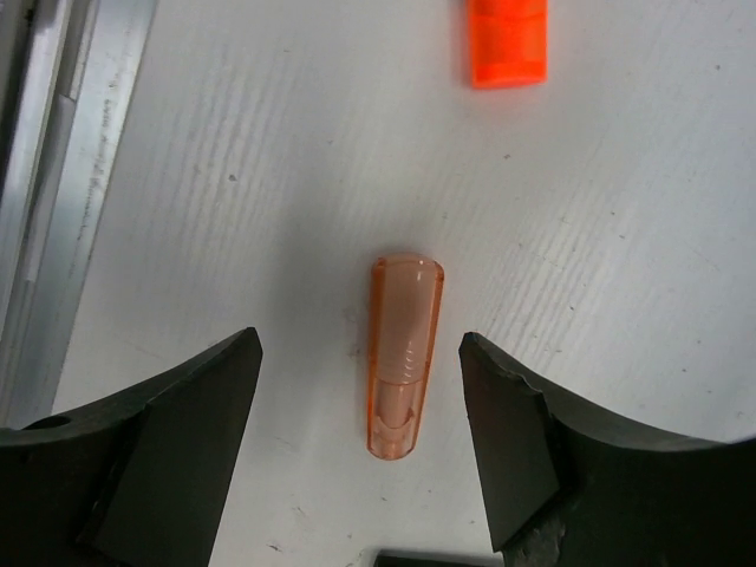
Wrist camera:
Report the longest visible dimension of the translucent orange cap at pixel (404, 367). Tell me briefly.
Answer:
0.085 metres.
What distance is there between the translucent orange cap at pixel (404, 367) and the silver rail at pixel (59, 155)? Tell me briefly.
Answer:
~0.146 metres
Width of the translucent orange cap at pixel (404, 367) please. Tell me briefly.
Answer:
0.025 metres
